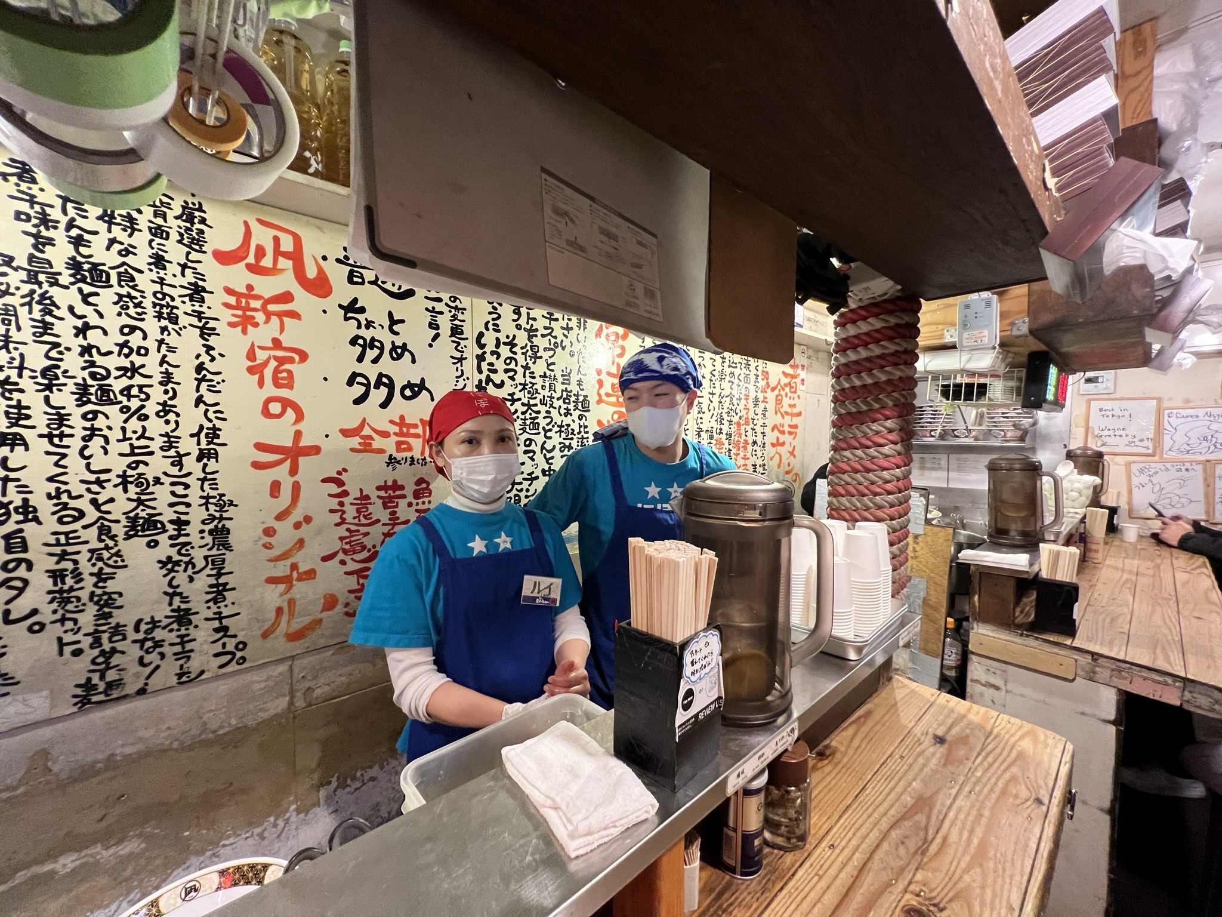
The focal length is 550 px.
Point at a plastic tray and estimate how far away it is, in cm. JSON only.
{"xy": [487, 748], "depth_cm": 61.2}
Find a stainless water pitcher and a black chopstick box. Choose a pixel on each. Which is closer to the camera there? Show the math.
Stainless water pitcher: at (755, 586), depth: about 58.7 cm
Black chopstick box: at (667, 703), depth: about 45.9 cm
Compare the depths: 45.9 < 58.7
Answer: black chopstick box
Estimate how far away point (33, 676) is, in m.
0.82
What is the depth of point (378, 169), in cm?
34.3
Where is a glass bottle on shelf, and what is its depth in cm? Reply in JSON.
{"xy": [297, 88], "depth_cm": 80.3}
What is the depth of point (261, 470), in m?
1.02
